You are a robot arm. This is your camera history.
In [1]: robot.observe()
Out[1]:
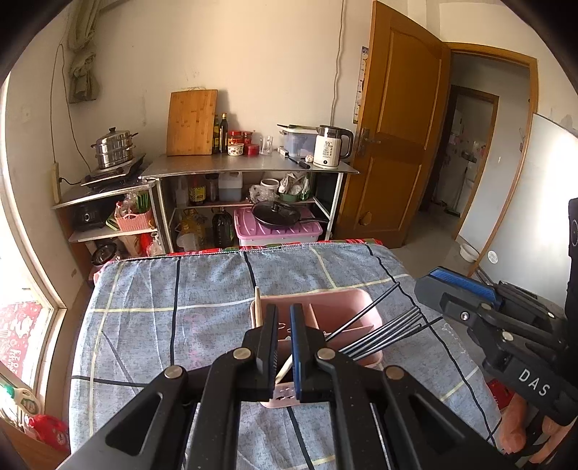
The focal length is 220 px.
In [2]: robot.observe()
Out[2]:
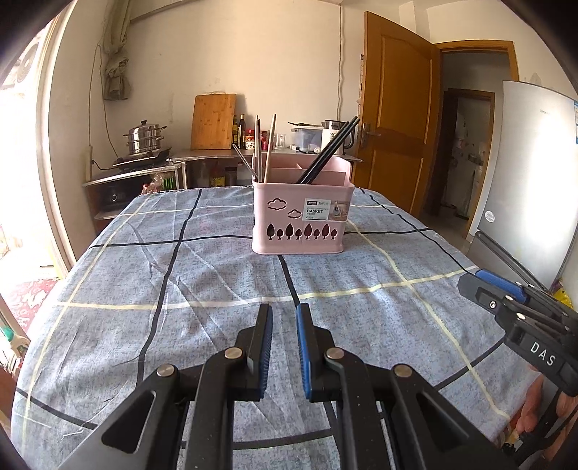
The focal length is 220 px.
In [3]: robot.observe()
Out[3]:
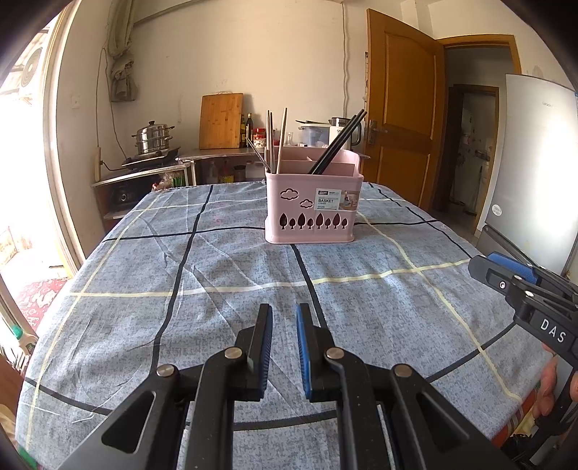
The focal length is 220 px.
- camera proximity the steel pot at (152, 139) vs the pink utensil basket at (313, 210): the pink utensil basket
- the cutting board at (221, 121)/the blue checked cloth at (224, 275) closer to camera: the blue checked cloth
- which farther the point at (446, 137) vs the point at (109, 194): the point at (446, 137)
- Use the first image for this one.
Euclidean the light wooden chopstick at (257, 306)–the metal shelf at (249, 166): 0.99 m
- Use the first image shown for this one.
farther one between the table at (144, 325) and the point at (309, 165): the point at (309, 165)
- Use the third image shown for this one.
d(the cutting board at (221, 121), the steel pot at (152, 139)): 0.52 m
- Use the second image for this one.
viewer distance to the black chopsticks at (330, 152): 0.27 m
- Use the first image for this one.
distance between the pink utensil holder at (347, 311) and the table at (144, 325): 0.35 m
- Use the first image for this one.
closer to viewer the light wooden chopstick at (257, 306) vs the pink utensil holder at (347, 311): the light wooden chopstick
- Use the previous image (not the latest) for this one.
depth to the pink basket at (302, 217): 0.32 m
